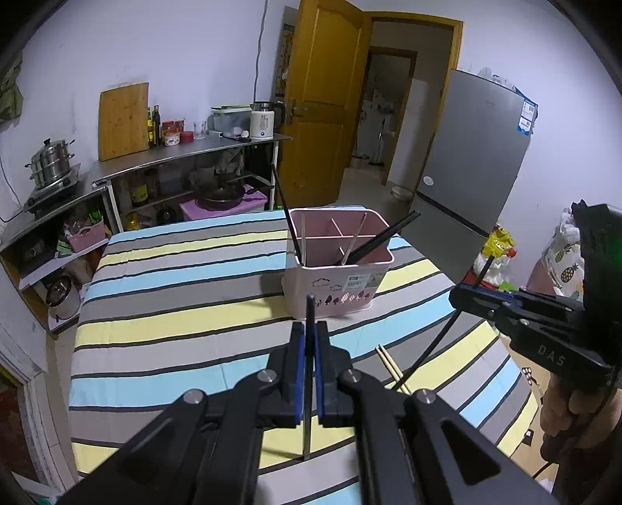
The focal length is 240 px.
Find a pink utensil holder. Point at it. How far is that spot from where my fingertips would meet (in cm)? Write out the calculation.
Where the fingertips would meet: pixel (307, 329), depth ≈ 13.1 cm
Pink utensil holder: pixel (344, 288), depth ≈ 34.9 cm
Ahead = object depth - fingertip depth = 34.9 - 13.1 = 21.8 cm
Right of the fingertips ≈ 5.4 cm
Down from the fingertips ≈ -0.3 cm
Straight-line distance = sqrt(ahead^2 + right^2 + down^2) = sqrt(21.8^2 + 5.4^2 + (-0.3)^2) = 22.5 cm
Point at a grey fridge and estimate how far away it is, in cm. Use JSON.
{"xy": [480, 142], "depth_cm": 81.9}
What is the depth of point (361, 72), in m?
1.51
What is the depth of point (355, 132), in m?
3.22
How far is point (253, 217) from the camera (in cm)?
60.4
